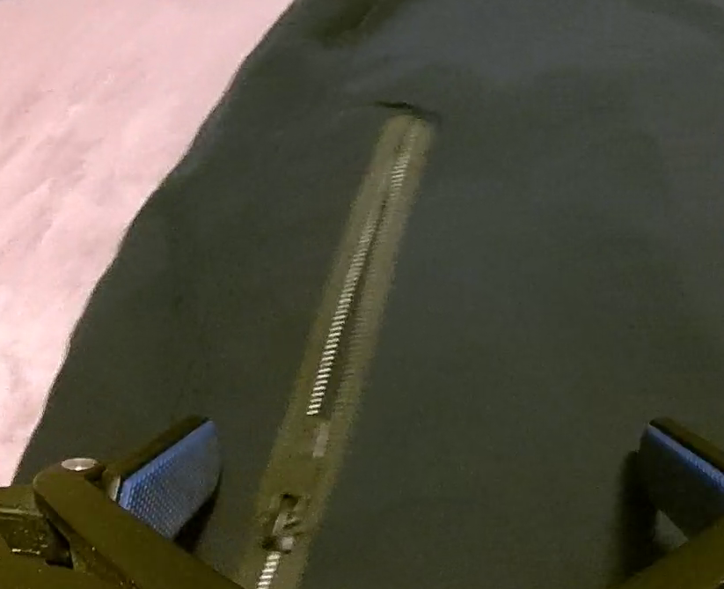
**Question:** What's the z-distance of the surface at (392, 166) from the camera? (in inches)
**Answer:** It's 7.9 in away.

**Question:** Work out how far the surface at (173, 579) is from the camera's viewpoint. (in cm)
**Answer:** 7.1 cm.

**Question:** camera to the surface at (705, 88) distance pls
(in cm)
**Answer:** It's 22.2 cm away.

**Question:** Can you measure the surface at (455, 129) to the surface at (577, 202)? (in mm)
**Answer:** ~46 mm

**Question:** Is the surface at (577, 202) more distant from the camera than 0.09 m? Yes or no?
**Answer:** yes

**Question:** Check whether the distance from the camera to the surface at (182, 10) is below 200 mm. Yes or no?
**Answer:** no

